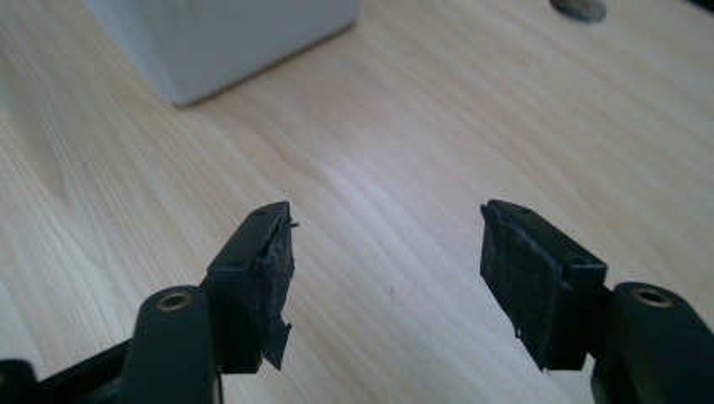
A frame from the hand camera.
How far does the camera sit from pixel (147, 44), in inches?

7.4 in or so.

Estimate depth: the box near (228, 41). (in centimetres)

The box near (228, 41) sits about 21.6 cm away.

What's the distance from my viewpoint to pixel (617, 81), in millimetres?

It's roughly 266 mm from the lens.

